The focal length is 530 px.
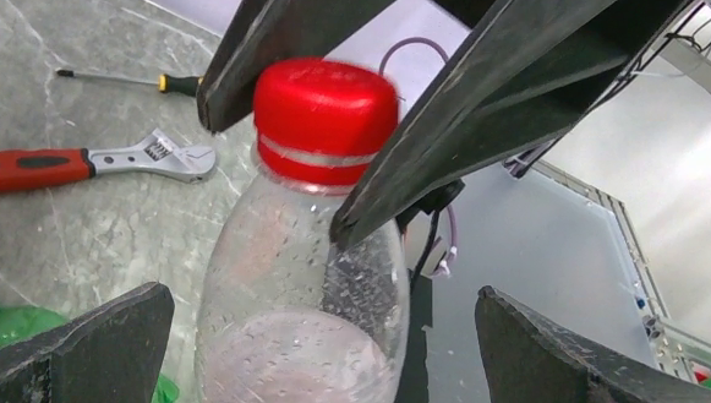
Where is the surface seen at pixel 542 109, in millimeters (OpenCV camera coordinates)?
(47, -23, 136)

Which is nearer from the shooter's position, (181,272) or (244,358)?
(244,358)

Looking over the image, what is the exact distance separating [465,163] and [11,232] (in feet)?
1.34

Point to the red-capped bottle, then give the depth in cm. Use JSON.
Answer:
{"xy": [300, 352], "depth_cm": 12.9}

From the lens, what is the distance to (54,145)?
1.556ft

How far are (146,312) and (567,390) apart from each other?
97mm

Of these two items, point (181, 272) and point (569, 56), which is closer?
point (569, 56)

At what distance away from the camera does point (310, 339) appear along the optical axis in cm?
12.8

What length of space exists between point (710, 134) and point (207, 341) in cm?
122.5

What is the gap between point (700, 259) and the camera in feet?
4.39

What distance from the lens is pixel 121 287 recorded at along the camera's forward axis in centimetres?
41.9

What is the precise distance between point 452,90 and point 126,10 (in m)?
0.67

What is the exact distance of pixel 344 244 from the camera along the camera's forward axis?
110mm

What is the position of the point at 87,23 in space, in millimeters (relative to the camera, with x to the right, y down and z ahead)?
(-305, -201, 602)

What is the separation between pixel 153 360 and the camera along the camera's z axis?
13.4 centimetres

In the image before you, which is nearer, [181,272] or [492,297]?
[492,297]

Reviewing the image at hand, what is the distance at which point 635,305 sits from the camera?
31.51 inches

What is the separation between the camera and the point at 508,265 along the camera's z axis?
701mm
